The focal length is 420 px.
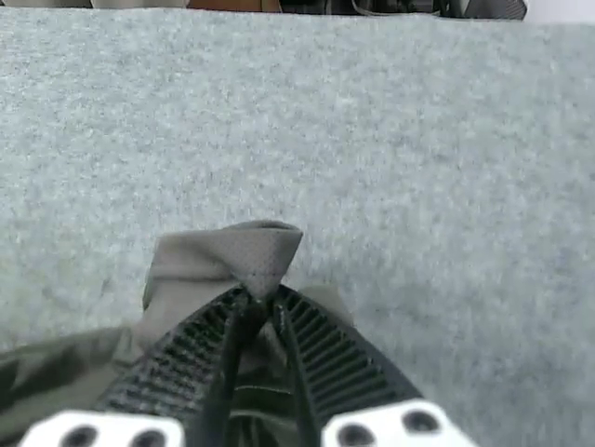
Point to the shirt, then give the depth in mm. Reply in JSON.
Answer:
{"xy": [246, 252], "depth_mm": 135}

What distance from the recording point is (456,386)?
22.8cm

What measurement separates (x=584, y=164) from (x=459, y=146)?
0.272 ft

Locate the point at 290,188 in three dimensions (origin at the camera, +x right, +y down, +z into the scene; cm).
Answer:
(-0.1, -2.1, 30.1)

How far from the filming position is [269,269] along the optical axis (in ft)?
0.433

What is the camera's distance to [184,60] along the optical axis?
380 millimetres

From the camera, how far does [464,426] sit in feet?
0.715

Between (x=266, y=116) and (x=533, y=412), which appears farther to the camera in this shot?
(x=266, y=116)

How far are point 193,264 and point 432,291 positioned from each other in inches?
6.46

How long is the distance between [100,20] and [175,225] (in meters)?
0.263

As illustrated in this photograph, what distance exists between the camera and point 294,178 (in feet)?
1.002

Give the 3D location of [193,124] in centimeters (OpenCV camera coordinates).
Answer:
(-7.9, -7.5, 33.9)

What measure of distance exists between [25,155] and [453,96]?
0.339 m

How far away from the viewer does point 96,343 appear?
0.709 ft

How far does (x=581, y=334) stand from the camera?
0.236 metres

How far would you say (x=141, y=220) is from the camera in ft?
0.967

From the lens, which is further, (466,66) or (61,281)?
(466,66)
